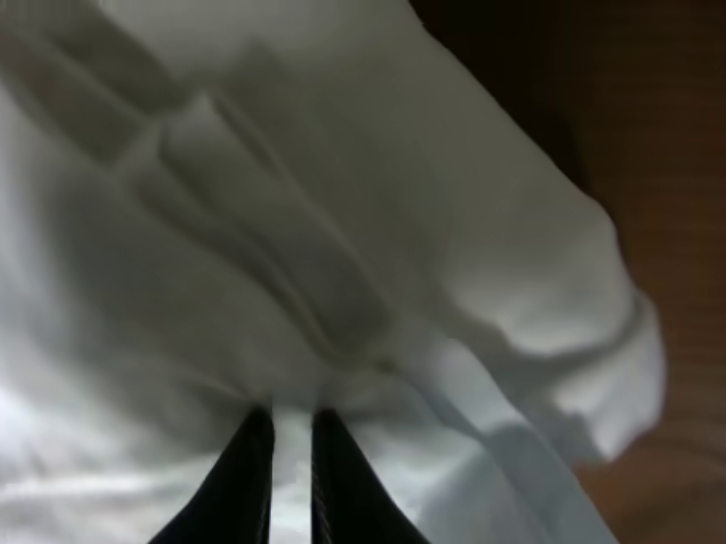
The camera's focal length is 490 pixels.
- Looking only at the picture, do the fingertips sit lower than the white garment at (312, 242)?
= yes
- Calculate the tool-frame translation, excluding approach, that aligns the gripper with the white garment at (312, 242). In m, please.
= 0.005 to the right / 0.028 up
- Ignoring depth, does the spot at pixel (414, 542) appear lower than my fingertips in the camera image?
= yes
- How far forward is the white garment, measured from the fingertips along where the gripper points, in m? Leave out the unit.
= 0.039
